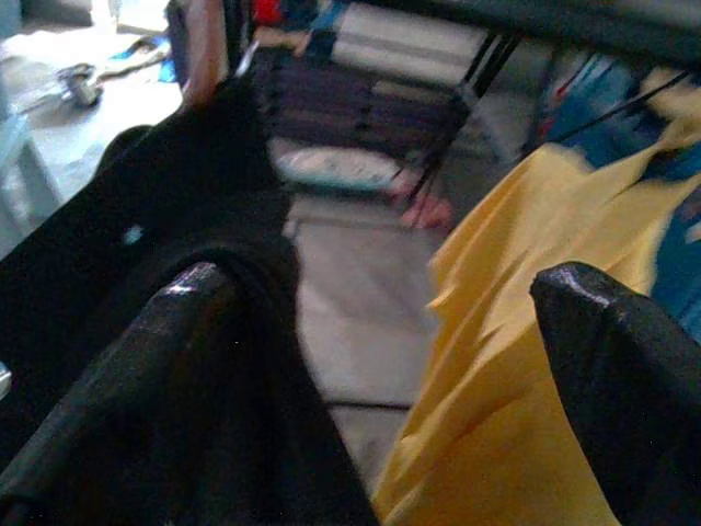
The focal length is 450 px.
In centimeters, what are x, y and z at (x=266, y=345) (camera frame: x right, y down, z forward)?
(-1.8, 1.9, 9.7)

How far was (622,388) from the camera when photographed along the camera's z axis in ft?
0.228

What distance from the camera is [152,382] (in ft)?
0.202

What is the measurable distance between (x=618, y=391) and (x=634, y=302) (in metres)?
0.015

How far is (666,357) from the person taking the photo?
0.063 meters

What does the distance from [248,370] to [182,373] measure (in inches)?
1.17

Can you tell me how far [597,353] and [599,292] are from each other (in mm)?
12

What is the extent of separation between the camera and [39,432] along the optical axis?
0.198 ft

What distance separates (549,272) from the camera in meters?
0.100

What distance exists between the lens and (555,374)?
0.094 meters

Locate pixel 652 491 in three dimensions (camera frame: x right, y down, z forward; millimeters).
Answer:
(45, 34, 65)

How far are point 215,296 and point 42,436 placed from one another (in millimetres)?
33

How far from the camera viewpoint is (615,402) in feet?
0.237

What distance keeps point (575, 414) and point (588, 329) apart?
0.019 m

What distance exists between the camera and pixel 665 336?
0.219 feet

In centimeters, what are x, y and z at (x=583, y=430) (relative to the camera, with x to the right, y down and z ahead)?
(4.3, 3.2, 8.2)

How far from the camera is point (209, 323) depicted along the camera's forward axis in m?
0.077
